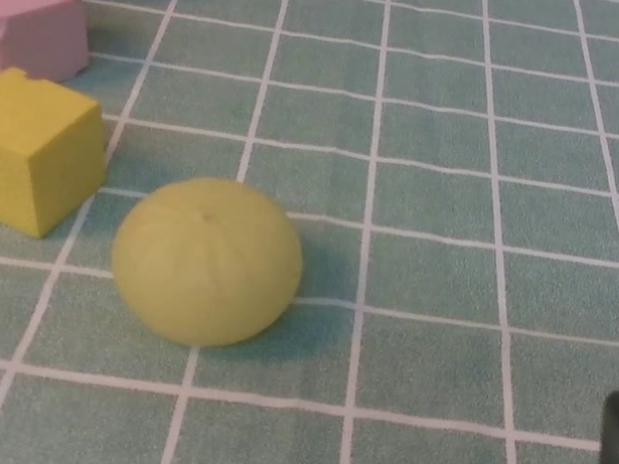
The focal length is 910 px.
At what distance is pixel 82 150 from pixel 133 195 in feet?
0.088

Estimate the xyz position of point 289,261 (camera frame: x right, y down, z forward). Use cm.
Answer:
(-0.6, 0.9, 27.3)

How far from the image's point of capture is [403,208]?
0.333 metres

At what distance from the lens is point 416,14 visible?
0.435m

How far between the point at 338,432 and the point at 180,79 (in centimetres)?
17.9

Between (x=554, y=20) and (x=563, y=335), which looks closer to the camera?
(x=563, y=335)

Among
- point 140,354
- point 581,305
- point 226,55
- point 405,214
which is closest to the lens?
point 140,354

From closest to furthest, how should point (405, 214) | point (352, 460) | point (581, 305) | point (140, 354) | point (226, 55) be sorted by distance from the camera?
point (352, 460) → point (140, 354) → point (581, 305) → point (405, 214) → point (226, 55)

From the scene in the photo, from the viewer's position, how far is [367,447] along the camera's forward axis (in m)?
0.258

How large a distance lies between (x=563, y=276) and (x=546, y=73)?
0.130 meters

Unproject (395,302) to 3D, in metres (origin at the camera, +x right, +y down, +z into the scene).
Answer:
(0.028, 0.023, 0.299)

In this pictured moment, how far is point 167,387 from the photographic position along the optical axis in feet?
0.876

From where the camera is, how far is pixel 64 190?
30.6cm

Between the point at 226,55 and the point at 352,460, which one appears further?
the point at 226,55

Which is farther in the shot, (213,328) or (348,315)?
(348,315)

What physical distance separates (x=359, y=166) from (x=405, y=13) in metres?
0.121

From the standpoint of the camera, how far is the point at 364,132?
364 millimetres

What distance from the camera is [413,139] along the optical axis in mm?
364

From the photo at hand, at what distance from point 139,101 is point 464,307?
0.154 metres

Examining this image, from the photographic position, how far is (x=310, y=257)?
1.017 ft

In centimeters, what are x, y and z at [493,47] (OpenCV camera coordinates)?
(8.6, -8.6, 42.0)

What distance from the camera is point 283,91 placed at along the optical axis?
1.245ft

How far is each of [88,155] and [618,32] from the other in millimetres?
271
